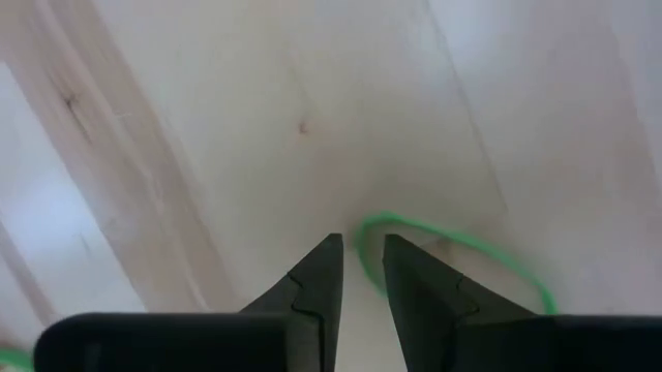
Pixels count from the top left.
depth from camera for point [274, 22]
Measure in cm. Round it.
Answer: 10cm
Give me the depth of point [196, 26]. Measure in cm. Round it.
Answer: 11cm
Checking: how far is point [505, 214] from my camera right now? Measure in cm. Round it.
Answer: 11cm
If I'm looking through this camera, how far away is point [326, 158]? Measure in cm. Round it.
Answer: 11cm
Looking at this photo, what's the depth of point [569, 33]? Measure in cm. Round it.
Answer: 10cm
